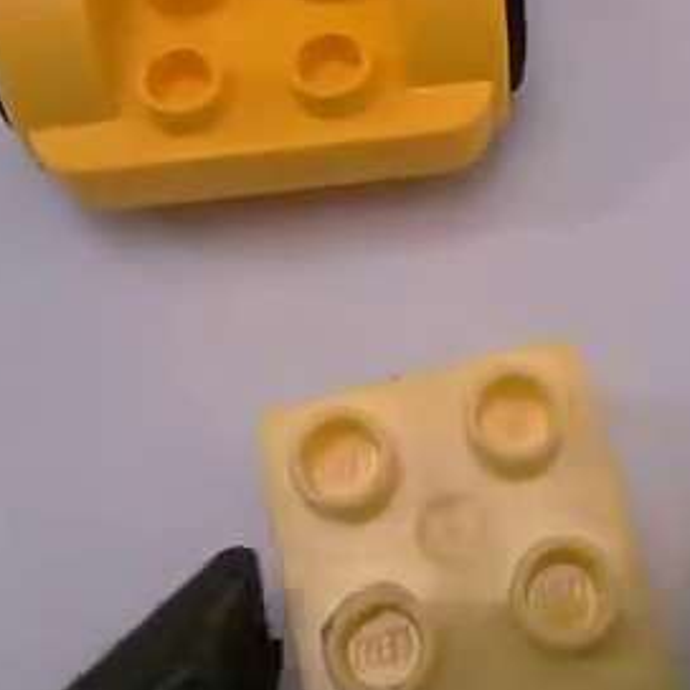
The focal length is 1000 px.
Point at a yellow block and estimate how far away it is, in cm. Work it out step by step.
Pixel: (490, 686)
Edges: (296, 652), (644, 582)
Size in the image = sqrt((644 - 296)^2 + (652 - 582)^2) = 355 px
Physical size ≈ 3.1 cm
Depth = focal length * physical size / size in the image = 1000 * 3.1 / 355 = 8.7 cm
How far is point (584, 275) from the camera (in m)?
0.123
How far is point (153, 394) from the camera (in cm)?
11.6
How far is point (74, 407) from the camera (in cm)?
11.5
